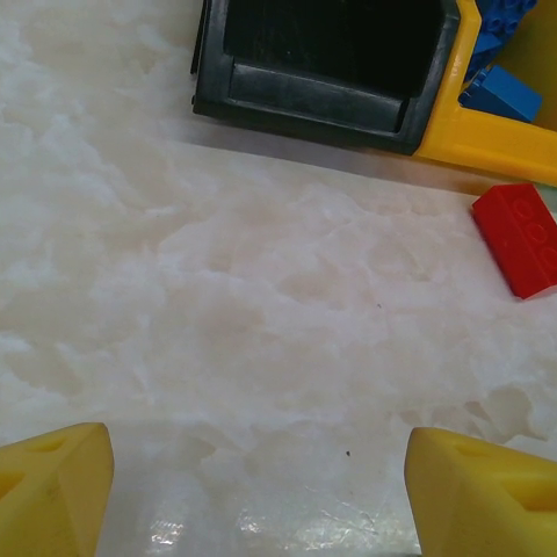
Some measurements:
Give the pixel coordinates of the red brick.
(528, 238)

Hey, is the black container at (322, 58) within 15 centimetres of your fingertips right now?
nope

